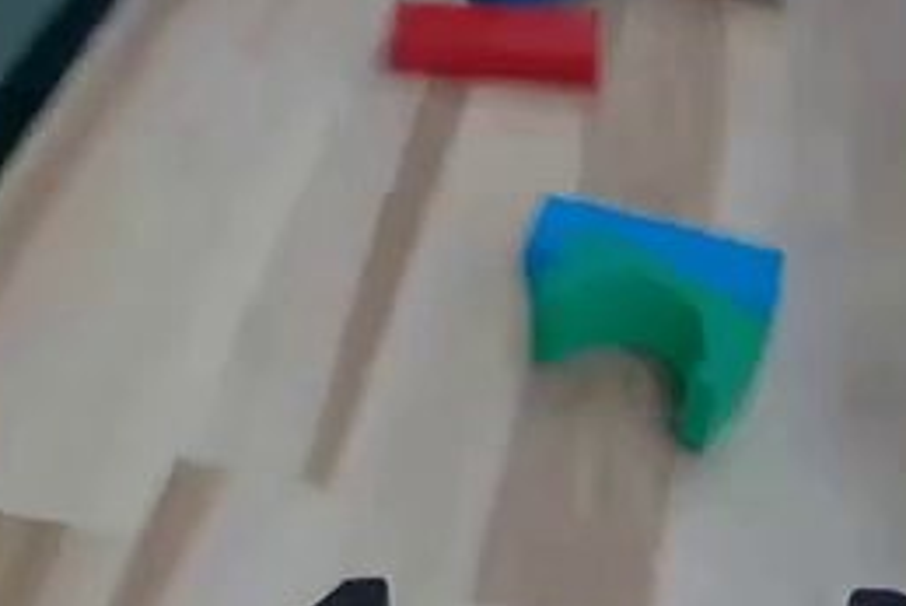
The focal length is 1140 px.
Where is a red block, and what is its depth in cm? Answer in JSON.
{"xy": [473, 43], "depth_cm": 39.7}
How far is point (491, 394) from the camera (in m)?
0.33
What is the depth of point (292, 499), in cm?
30.4
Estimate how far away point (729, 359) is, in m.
0.30
